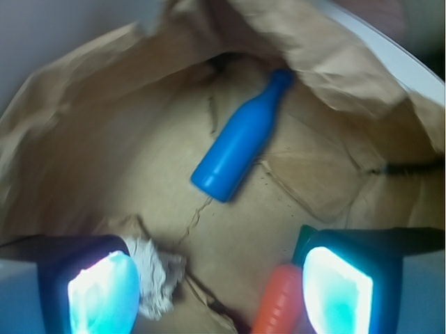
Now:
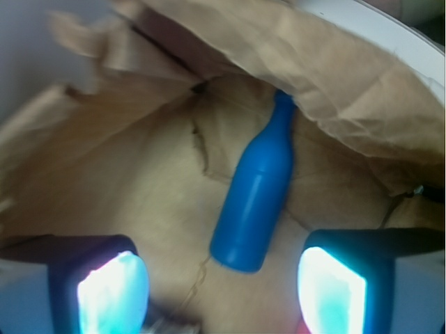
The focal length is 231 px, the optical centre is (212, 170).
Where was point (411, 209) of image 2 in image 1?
[377, 186]
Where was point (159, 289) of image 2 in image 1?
[157, 227]
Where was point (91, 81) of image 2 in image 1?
[155, 24]
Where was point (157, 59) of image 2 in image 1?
[203, 15]
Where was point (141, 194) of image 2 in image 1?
[157, 145]
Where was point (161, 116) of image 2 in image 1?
[185, 85]
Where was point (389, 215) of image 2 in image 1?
[359, 191]
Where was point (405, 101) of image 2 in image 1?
[360, 62]
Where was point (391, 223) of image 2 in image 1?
[360, 197]
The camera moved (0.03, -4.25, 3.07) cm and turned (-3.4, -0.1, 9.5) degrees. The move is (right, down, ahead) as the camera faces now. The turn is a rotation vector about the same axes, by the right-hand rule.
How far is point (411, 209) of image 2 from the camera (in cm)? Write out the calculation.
Same point in image 1: (377, 186)
Lens distortion: too large to triangulate
Estimated depth: about 12.8 cm
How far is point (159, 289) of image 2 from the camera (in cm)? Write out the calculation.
Same point in image 1: (157, 227)
Lens distortion: small
Corrected for the turn = (157, 227) rotated by (3.4, 0.1, -9.5) degrees = (167, 221)
Disparity in y = 221 - 289 = -68 px
Pixels from centre = 221 - 170 = 51 px
Depth = (focal length * move down - pixels from centre * move ahead) / disparity = (231 * (-4.25) - 51 * 3.07) / (-68) = (-981.75 - 156.57) / (-68) = -1138.32 / (-68) = 16.7 cm
